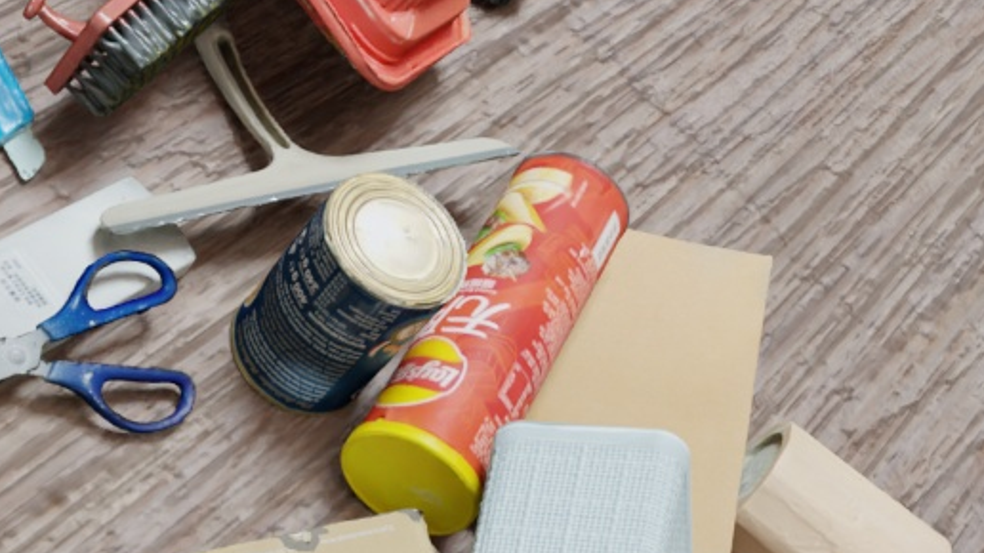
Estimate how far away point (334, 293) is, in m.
0.800
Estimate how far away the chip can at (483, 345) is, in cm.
88.4
